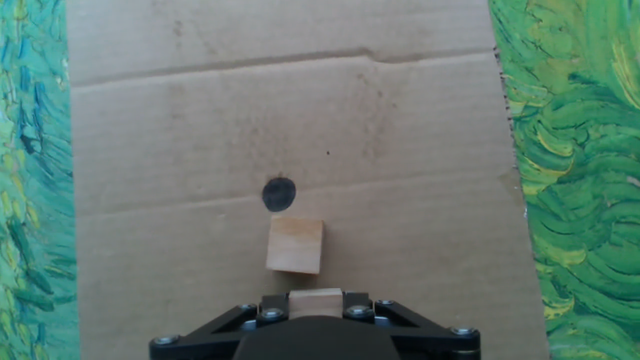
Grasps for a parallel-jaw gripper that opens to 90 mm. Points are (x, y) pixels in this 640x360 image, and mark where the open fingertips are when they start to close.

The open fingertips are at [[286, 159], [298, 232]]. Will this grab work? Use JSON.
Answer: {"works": false, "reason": "finger_hits_object"}

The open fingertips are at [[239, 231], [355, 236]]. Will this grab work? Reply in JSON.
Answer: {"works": true}

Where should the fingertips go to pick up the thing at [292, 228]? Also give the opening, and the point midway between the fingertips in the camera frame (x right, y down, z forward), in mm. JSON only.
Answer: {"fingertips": [[254, 241], [339, 246]], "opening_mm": 53, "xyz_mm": [-17, 42, 281]}

